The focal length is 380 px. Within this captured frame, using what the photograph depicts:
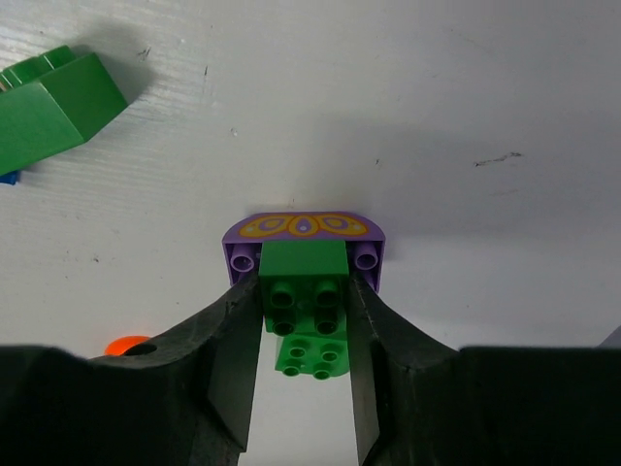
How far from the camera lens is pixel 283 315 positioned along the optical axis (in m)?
0.144

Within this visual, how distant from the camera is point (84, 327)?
0.203 metres

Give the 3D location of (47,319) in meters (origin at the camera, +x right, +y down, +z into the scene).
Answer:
(-0.143, 0.047, 0.198)

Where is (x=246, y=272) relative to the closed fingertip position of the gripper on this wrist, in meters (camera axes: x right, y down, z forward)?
(-0.023, -0.002, 0.004)

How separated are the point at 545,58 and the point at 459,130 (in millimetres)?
34

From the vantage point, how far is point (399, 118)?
0.450 feet

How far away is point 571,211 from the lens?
16.4cm

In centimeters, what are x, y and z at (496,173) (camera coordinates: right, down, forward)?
(7.1, -2.3, 15.1)

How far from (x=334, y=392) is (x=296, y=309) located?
131 millimetres

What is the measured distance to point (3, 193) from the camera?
0.498 ft

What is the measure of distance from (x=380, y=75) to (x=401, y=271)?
9.3 cm

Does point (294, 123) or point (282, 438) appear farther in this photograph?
point (282, 438)

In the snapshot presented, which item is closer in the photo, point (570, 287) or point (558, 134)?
point (558, 134)

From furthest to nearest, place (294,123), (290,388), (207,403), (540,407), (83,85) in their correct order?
(290,388), (294,123), (83,85), (207,403), (540,407)

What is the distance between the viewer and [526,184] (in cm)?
15.5

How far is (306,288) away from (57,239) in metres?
0.115

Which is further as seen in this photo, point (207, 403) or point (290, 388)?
point (290, 388)

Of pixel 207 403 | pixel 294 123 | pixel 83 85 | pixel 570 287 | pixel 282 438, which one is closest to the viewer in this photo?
pixel 207 403

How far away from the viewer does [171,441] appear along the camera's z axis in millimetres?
62

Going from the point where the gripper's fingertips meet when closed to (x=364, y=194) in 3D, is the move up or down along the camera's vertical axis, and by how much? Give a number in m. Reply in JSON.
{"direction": "up", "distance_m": 0.033}

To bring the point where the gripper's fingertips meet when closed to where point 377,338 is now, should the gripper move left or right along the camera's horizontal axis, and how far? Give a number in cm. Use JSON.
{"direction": "right", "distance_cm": 1.8}

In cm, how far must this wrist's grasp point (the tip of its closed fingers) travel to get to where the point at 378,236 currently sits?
3.4

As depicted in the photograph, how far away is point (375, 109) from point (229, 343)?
0.303ft

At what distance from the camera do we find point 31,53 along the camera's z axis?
12.1 cm

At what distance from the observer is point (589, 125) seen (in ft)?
0.460

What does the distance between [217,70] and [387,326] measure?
0.319 feet

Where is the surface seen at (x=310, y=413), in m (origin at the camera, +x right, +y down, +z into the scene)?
(-0.005, 0.127, 0.264)
